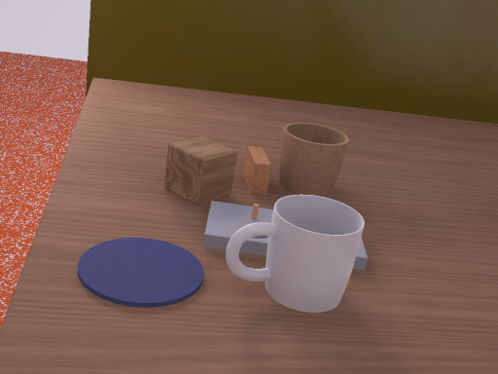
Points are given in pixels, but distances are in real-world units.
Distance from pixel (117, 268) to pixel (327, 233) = 17.5 cm
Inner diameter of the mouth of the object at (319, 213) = 6.9 cm
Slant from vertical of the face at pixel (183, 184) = 0°
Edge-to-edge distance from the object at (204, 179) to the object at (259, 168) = 2.3 cm
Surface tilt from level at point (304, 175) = 83°
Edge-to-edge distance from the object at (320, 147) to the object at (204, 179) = 6.4 cm
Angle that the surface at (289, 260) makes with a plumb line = 2°
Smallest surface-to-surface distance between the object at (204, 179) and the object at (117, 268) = 9.2 cm
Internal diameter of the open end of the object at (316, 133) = 6.6 cm
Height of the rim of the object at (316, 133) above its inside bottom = 6.3 cm
